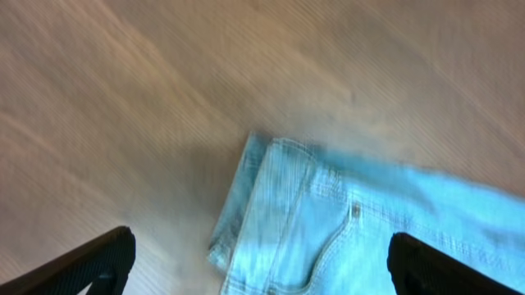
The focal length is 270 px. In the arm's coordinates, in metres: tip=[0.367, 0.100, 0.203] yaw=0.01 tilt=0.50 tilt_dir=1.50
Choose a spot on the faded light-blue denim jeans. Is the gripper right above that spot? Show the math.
Faded light-blue denim jeans: pixel (321, 201)
Where the gripper would land: (254, 184)
Error right in the image ≈ 0.078 m
Error up in the image ≈ -0.020 m
Image right, in the arm's axes = (cos(yaw), sin(yaw)) = (cos(0.01), sin(0.01)) = (1.000, 0.010)
Image up, in the arm's axes = (-sin(yaw), cos(yaw)) = (-0.010, 1.000)
Move = error right × image right + error up × image up = 0.078 × (1.000, 0.010) + (-0.020) × (-0.010, 1.000) = (0.078, -0.019) m
Target = tip + move = (0.367, 0.100) + (0.078, -0.019) = (0.445, 0.081) m
Distance to move = √(0.078² + (-0.019)²) = 0.080 m
Lined up (within 0.02 m)? 0.080 ≥ 0.02, so no
